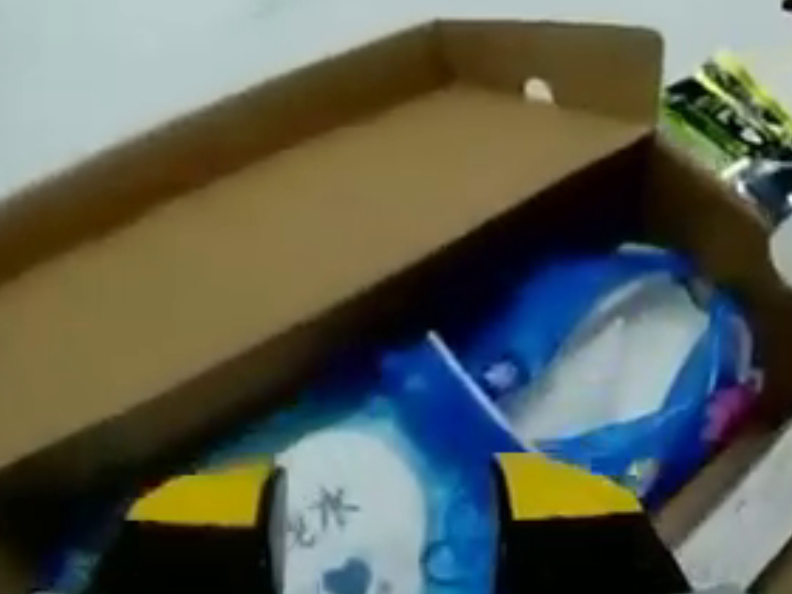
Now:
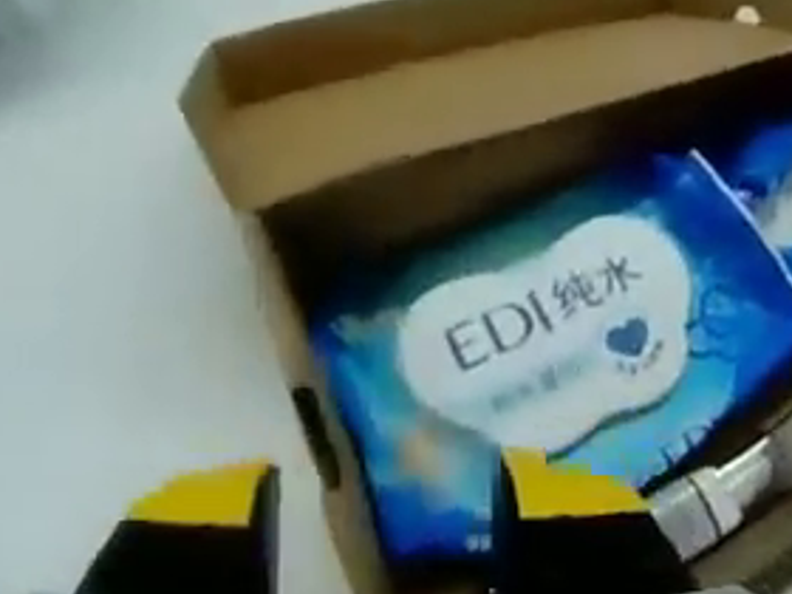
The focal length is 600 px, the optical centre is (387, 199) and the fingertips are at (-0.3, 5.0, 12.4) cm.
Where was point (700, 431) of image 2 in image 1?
out of view
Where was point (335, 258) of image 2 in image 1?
[50, 505]
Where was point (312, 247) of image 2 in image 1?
[25, 498]
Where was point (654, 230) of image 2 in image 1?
[383, 443]
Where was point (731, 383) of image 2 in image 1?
out of view
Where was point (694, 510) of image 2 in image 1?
out of view
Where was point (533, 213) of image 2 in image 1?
[245, 436]
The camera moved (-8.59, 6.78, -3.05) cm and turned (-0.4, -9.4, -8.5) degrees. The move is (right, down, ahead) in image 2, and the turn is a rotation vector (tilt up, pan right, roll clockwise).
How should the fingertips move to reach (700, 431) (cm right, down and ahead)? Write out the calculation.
In image 1: out of view, so can't triangulate
Depth ≈ 16.9 cm
Right of the camera ≈ 10.4 cm
Down from the camera ≈ 7.7 cm
Offset = (right, down, depth) − fingertips = (10.4, 7.7, 16.9) − (-0.3, 5.0, 12.4) = (10.7, 2.7, 4.5) cm
Would closing now pinch that exact spot? no
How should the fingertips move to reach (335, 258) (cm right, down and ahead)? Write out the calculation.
In image 1: (50, 505)
Lens distortion: too large to triangulate
Depth ≈ 20.8 cm
Right of the camera = (x − centre x) × depth ÷ focal length = (335 − 387) × 20.8 ÷ 600 = -1.8 cm
Down from the camera = (y − centre y) × depth ÷ focal length = (258 − 199) × 20.8 ÷ 600 = 2.0 cm
Offset = (right, down, depth) − fingertips = (-1.8, 2.0, 20.8) − (-0.3, 5.0, 12.4) = (-1.5, -3.0, 8.4) cm
Would closing now pinch that exact spot? no
